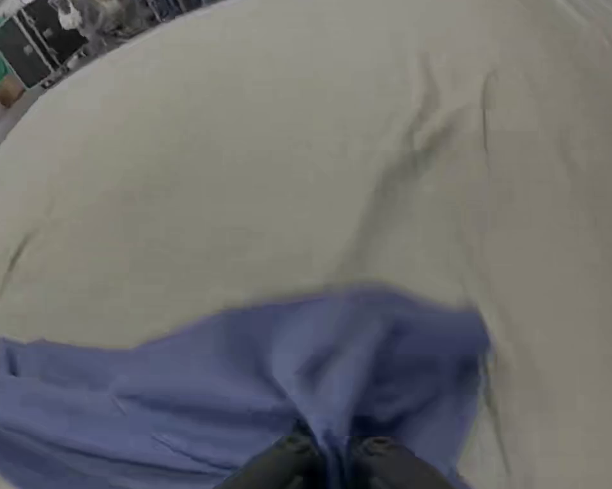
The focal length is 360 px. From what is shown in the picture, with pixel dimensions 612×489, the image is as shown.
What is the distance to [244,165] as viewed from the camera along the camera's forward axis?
385 mm

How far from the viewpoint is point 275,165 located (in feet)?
1.205

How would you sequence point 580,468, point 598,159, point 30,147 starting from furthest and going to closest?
point 30,147
point 598,159
point 580,468

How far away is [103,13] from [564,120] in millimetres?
4077

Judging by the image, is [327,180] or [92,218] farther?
[92,218]

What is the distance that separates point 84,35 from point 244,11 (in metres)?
3.427

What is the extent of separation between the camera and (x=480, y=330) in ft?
0.669

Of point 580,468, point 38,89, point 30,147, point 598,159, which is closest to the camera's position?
point 580,468

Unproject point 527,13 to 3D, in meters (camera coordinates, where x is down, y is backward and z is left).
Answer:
(-0.385, -0.441, -0.346)

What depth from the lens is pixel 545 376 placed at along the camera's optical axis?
0.576ft

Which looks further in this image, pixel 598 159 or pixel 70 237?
pixel 70 237

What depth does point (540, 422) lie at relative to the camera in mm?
162

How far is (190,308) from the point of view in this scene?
0.293 meters

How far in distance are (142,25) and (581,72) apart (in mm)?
4441

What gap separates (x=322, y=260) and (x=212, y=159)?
21.4 cm

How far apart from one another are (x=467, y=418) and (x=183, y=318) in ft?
0.745

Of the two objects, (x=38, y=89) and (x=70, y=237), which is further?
(x=38, y=89)

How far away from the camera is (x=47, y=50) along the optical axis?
3798 millimetres

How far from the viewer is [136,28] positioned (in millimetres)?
3387

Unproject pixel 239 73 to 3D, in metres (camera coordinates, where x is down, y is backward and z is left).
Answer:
(-0.279, -0.548, 0.111)

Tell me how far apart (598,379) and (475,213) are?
0.495 feet

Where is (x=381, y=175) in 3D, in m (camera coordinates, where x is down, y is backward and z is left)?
(-0.061, -0.312, -0.065)

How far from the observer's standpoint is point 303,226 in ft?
1.000
